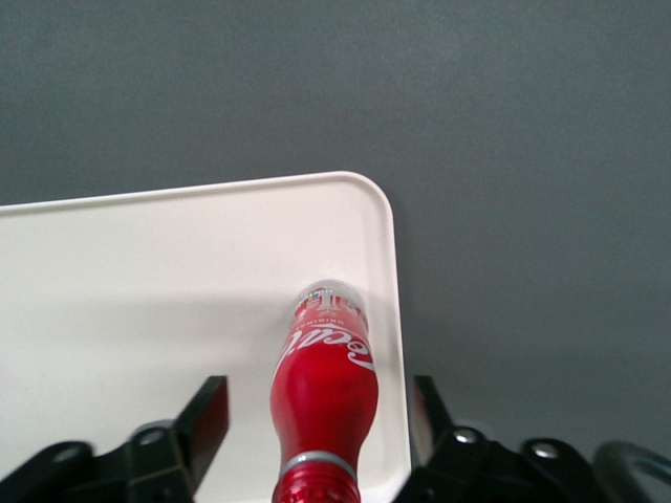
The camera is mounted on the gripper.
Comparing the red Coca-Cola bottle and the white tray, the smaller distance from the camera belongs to the red Coca-Cola bottle.
